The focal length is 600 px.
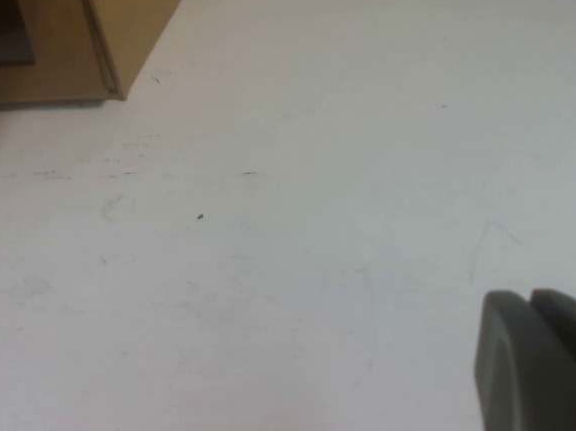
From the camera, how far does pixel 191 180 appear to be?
0.38m

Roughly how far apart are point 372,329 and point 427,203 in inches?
3.80

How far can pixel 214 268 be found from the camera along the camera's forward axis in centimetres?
31.8

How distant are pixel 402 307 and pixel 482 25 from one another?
32.3 cm

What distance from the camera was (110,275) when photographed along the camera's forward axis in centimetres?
32.1

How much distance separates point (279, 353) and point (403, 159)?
0.532 ft

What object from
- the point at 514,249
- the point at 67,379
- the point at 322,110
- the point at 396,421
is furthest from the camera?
the point at 322,110

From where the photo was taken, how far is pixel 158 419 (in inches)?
9.93

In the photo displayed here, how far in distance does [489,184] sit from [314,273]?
0.396 feet

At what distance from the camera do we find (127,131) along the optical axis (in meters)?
0.43

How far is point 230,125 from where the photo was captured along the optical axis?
42.7 cm

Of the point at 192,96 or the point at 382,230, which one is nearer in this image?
the point at 382,230

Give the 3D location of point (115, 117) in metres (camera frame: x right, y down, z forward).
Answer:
(-0.128, -0.073, 0.451)

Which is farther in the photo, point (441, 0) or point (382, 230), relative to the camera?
point (441, 0)

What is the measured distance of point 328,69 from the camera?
477mm

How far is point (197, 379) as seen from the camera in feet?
0.87

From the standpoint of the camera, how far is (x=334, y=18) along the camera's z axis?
1.813 ft

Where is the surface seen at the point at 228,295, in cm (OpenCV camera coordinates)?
(-3.0, 4.0, 30.1)

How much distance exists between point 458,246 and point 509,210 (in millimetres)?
41

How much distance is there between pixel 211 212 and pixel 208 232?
0.058ft

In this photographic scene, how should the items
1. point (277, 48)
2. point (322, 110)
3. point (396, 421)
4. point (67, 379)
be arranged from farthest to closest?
point (277, 48), point (322, 110), point (67, 379), point (396, 421)

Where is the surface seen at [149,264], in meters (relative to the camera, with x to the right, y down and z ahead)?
(-0.074, 0.026, 0.324)

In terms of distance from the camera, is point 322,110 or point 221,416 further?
point 322,110
